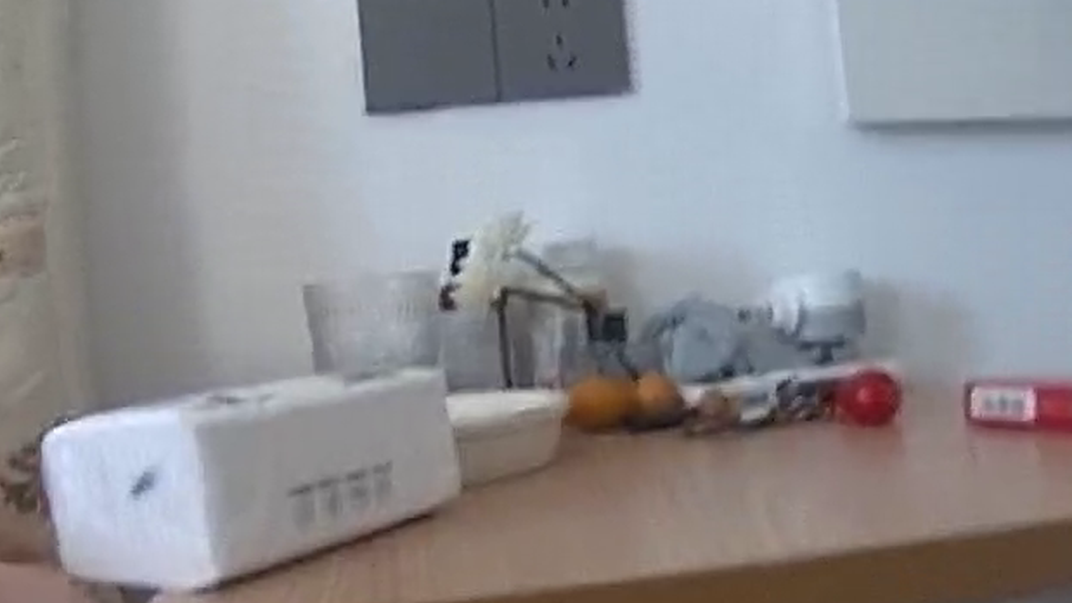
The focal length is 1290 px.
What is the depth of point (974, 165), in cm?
85.7
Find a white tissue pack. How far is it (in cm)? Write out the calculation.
Pixel: (201, 491)
Edge pixels: (236, 388), (268, 567)
Span in pixels = sqrt((268 - 236)^2 + (567 - 388)^2) = 182 px
True span ≈ 6.0 cm
Depth = focal length * true span / span in pixels = 1290 * 6.0 / 182 = 42.5 cm
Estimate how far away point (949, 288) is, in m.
0.87
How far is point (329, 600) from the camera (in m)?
0.37
